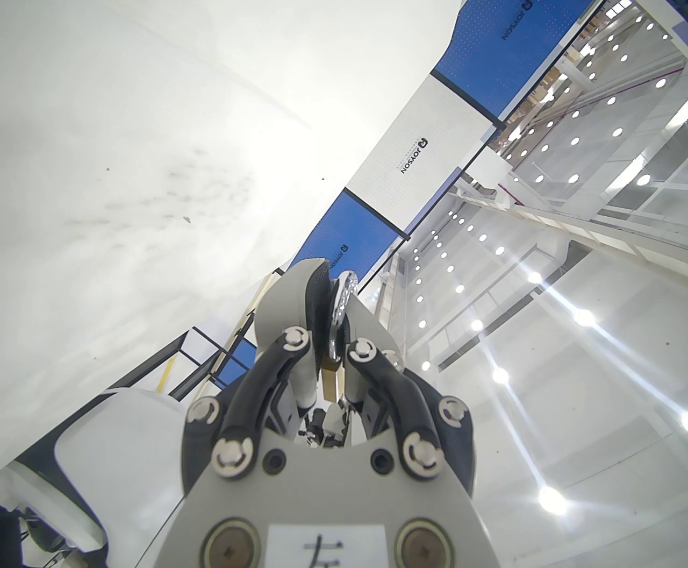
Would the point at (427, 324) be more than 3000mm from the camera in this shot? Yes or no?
Yes
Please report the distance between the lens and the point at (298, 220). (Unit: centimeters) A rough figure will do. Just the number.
48
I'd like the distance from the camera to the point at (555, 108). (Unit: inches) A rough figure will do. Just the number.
207
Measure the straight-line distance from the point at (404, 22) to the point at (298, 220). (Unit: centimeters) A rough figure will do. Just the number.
31
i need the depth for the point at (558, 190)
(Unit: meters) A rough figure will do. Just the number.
4.84
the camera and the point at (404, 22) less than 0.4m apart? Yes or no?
Yes
